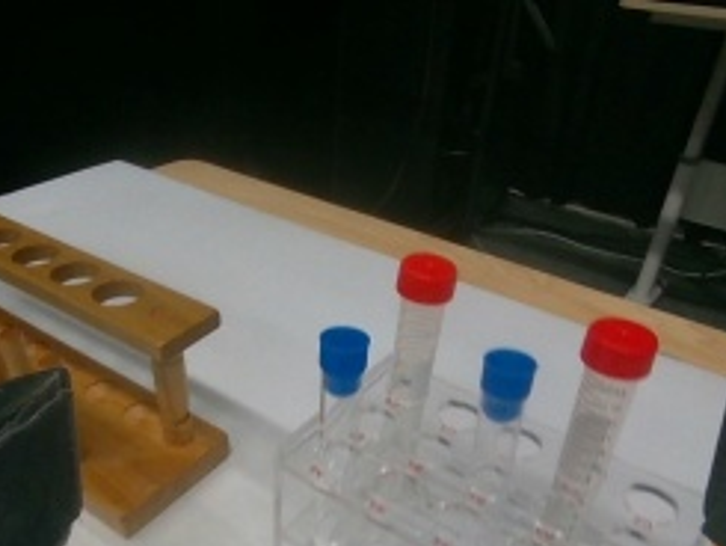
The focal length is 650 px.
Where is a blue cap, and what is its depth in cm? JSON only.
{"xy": [345, 342], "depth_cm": 20.6}
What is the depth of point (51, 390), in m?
0.079
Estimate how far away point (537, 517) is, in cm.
21.0
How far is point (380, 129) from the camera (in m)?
1.583
